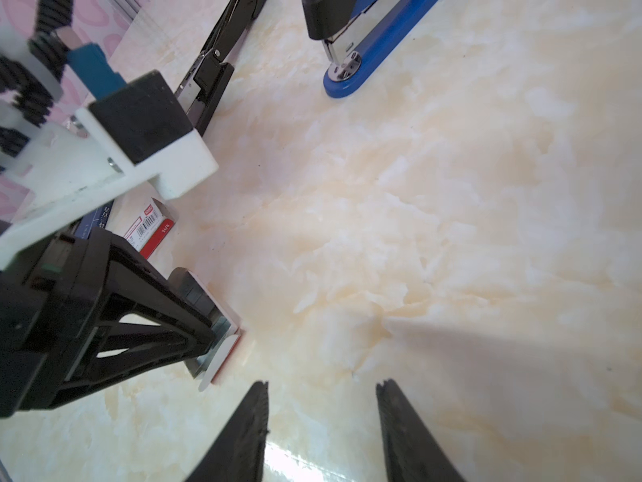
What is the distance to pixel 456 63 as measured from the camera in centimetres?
18.4

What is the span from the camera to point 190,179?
13.2 centimetres

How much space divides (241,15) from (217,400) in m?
0.38

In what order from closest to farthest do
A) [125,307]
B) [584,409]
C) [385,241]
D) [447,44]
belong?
1. [584,409]
2. [125,307]
3. [385,241]
4. [447,44]

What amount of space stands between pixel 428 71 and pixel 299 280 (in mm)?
165

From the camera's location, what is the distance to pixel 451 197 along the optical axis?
0.15m

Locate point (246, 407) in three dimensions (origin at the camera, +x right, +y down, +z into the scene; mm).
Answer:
(-22, 46, 78)

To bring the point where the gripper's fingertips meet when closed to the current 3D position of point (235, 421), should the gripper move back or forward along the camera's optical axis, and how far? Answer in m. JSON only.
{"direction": "back", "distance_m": 0.021}

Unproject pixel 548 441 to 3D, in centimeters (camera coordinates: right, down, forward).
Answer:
(8.8, 7.2, 10.3)

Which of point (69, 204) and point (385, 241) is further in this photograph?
point (385, 241)

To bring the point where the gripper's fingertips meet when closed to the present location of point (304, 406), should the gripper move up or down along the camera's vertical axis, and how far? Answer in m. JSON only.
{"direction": "down", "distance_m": 0.034}

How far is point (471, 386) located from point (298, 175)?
0.542ft

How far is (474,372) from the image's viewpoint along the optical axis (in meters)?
0.12

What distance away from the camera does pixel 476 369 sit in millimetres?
120

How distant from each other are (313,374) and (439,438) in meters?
0.07

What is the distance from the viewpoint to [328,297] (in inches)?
6.44

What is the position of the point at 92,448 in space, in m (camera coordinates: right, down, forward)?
(-0.171, 0.146, 0.201)

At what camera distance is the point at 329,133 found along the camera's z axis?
21.3cm

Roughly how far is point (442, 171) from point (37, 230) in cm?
19.3

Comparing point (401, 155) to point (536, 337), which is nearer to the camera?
point (536, 337)

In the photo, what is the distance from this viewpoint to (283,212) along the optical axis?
0.670 feet

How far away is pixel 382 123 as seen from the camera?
0.19 metres

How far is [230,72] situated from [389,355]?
32.8cm

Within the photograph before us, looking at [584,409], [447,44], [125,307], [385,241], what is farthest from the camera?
[447,44]

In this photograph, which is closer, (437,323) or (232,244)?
(437,323)

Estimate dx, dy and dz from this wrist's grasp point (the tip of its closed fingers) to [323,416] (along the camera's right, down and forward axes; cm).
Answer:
(0.2, 3.5, 4.6)

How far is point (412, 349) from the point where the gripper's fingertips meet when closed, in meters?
0.06
